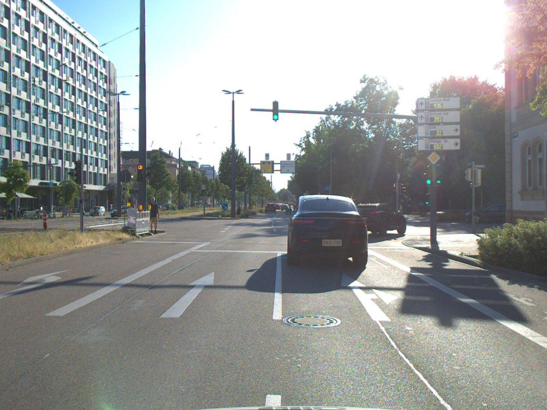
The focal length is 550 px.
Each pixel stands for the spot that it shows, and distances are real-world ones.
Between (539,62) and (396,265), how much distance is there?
18.3ft

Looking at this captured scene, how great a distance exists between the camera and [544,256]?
1221cm

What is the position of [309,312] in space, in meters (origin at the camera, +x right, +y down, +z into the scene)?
(0.52, 1.48, 7.94)

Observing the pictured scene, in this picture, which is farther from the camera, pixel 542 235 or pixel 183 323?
pixel 542 235

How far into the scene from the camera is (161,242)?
2175 centimetres

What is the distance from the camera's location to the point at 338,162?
6740cm

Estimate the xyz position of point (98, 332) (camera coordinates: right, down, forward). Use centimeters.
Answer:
(-210, 146, 663)

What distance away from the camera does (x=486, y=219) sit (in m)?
40.6

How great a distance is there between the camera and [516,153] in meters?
25.1

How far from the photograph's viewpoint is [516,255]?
1281 centimetres

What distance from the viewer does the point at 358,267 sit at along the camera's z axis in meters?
13.3

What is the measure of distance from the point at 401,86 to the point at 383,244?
55.3 metres

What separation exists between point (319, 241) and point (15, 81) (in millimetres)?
76679

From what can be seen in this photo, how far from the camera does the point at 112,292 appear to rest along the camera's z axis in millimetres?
9460

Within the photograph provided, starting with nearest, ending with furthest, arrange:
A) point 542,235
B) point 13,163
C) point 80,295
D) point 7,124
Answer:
point 80,295 < point 542,235 < point 13,163 < point 7,124

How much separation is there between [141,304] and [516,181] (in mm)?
21396

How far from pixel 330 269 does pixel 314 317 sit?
553cm

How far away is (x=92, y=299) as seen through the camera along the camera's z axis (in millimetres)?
8768

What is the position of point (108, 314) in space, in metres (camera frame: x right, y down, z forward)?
(-2.27, 1.43, 7.61)

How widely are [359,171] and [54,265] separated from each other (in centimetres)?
5597

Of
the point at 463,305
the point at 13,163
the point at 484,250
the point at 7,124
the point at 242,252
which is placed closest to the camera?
the point at 463,305

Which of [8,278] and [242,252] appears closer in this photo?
[8,278]

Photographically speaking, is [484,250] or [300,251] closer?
[300,251]
